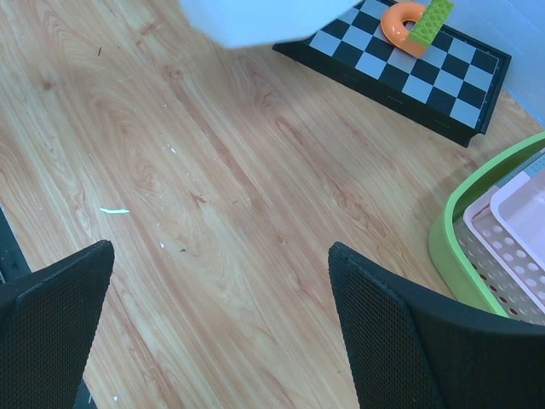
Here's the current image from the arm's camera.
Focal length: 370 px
Prompt: How far away does the spot at pixel x=246, y=295 sit from the point where this was shot?
Response: Approximately 415 millimetres.

Prompt: What's the distance to the spot at pixel x=203, y=339 from the camera position?
Response: Approximately 390 millimetres.

Prompt: For the log: distance between the spot at pixel x=221, y=222 and the spot at pixel x=278, y=335?
Response: Approximately 143 millimetres.

Prompt: What depth would a depth sensor at the camera report for the spot at pixel x=221, y=222?
Response: Approximately 440 millimetres.

Prompt: Depth to the spot at pixel x=424, y=281, please.
Response: Approximately 463 millimetres.

